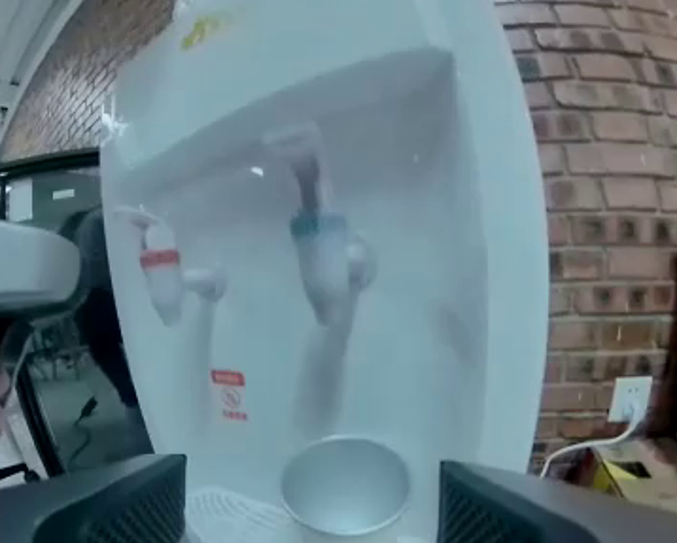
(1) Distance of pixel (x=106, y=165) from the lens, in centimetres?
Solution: About 20.1 centimetres.
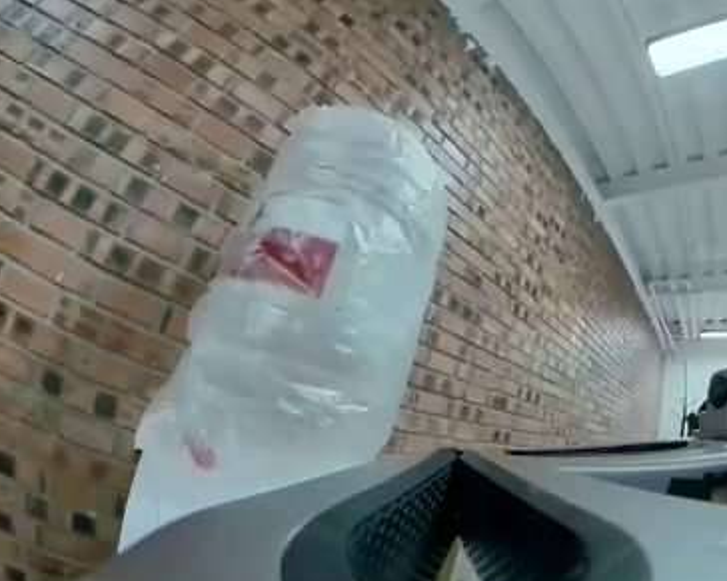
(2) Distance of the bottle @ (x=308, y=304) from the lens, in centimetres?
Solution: About 26.4 centimetres.
